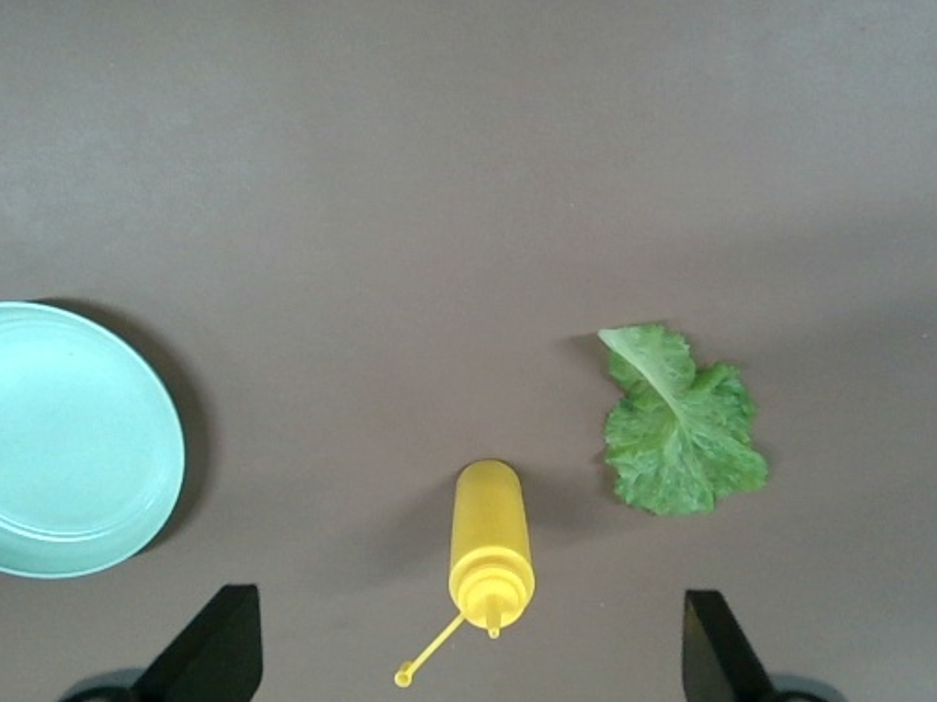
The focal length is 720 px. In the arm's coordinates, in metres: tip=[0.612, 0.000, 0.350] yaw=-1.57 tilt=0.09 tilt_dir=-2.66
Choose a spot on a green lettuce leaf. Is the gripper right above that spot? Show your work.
Green lettuce leaf: pixel (680, 453)
Going straight down, the gripper lands at: (485, 334)
Offset right in the picture ≈ 0.139 m
Offset up in the picture ≈ -0.088 m
Picture right, in the arm's axes = (cos(yaw), sin(yaw)) = (cos(-1.57), sin(-1.57)) = (0.001, -1.000)
Picture up, in the arm's axes = (-sin(yaw), cos(yaw)) = (1.000, 0.001)
Move = offset right · picture right + offset up · picture up = 0.139 · (0.001, -1.000) + (-0.088) · (1.000, 0.001) = (-0.088, -0.139) m
New position = tip + move = (0.612, 0.000) + (-0.088, -0.139) = (0.524, -0.139) m
Length of the move = √((-0.088)² + (-0.139)²) = 0.165 m
Lined up (within 0.02 m)? 0.165 ≥ 0.02, so no
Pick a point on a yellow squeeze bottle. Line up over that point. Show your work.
Yellow squeeze bottle: pixel (490, 581)
Going straight down, the gripper lands at: (485, 334)
Offset right in the picture ≈ 0.001 m
Offset up in the picture ≈ -0.110 m
Picture right, in the arm's axes = (cos(yaw), sin(yaw)) = (cos(-1.57), sin(-1.57)) = (0.001, -1.000)
Picture up, in the arm's axes = (-sin(yaw), cos(yaw)) = (1.000, 0.001)
Move = offset right · picture right + offset up · picture up = 0.001 · (0.001, -1.000) + (-0.110) · (1.000, 0.001) = (-0.110, -0.001) m
New position = tip + move = (0.612, 0.000) + (-0.110, -0.001) = (0.502, -0.001) m
Length of the move = √((-0.110)² + (-0.001)²) = 0.110 m
Lined up to begin with (within 0.02 m)? 0.110 ≥ 0.02, so no
